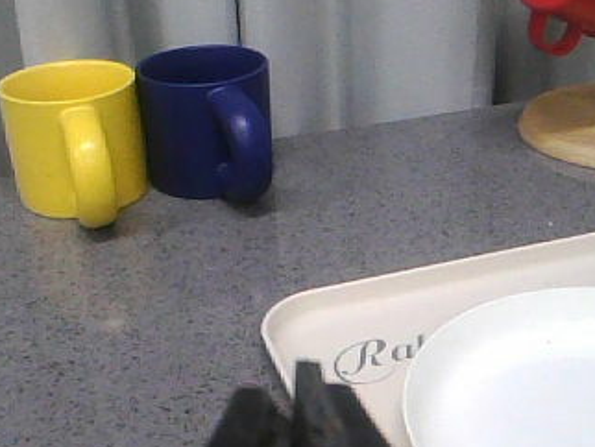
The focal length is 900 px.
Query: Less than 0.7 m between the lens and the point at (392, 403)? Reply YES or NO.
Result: YES
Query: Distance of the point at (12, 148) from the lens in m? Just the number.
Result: 0.589
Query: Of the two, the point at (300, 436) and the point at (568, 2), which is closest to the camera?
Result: point at (300, 436)
